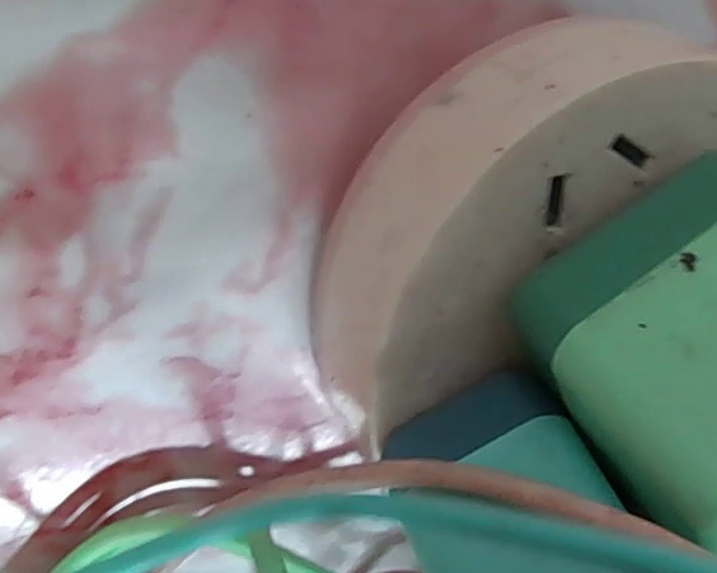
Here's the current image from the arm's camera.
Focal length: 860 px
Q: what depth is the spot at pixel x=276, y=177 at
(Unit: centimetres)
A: ~13.6 cm
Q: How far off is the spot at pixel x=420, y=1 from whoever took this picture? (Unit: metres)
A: ~0.134 m
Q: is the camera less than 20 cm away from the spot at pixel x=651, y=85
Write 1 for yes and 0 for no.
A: 1
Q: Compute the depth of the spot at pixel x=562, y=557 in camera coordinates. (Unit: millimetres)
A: ~91 mm
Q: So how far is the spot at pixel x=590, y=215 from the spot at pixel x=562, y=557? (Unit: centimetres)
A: ~5.0 cm
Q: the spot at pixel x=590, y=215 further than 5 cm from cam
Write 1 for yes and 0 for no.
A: 1
